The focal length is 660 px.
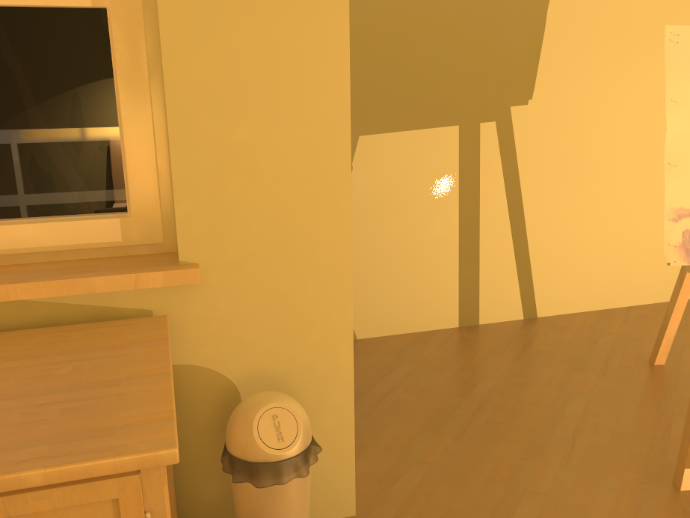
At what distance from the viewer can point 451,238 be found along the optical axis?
3457 millimetres

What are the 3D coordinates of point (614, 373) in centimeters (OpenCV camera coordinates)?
(123, 52, 298)

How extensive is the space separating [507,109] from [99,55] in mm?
2235

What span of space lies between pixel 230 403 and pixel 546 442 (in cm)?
124

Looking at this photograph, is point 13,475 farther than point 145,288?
No

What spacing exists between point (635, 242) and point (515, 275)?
0.78 meters

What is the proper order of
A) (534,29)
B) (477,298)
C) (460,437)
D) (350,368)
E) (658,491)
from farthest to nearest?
(477,298) > (534,29) > (460,437) > (658,491) > (350,368)

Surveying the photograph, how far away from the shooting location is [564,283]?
3.72m

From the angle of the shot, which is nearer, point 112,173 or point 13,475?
point 13,475

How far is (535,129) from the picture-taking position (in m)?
3.44

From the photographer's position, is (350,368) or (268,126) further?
(350,368)

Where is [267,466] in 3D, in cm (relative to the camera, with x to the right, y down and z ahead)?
(-18, 49, 157)

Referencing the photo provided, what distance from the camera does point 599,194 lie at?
3.64 m

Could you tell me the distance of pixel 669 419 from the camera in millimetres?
2570

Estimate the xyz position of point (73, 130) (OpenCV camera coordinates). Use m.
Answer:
(-0.69, -0.33, 1.70)

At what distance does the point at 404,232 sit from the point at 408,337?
55cm

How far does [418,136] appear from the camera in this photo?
10.7 feet

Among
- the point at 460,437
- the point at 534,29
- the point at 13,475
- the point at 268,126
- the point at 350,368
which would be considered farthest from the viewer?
the point at 534,29

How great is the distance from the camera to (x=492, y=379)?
9.69 ft

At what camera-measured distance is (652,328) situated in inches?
139

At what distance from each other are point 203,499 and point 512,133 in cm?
239

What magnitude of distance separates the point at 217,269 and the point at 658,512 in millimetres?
1524

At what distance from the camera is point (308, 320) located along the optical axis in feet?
6.02
